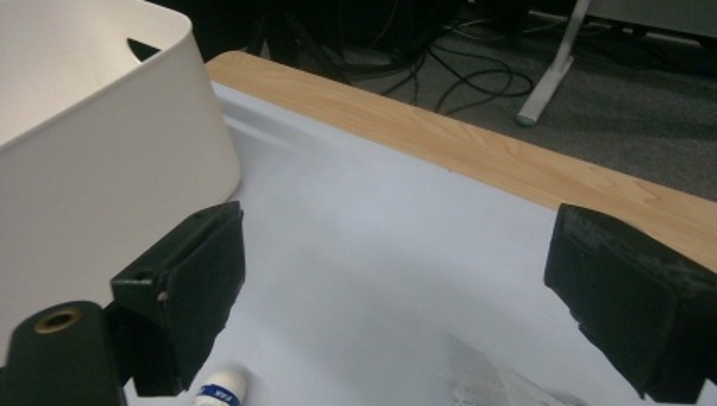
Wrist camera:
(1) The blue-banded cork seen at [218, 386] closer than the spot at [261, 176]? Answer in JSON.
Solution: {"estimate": true}
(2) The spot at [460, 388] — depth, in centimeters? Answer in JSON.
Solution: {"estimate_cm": 22.7}
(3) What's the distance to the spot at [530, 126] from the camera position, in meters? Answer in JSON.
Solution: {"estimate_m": 1.336}
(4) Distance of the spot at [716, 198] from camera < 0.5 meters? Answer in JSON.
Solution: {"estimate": false}
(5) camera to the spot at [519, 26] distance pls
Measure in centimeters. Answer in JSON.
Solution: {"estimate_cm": 161.9}
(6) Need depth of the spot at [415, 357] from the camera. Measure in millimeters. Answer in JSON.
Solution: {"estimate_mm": 240}
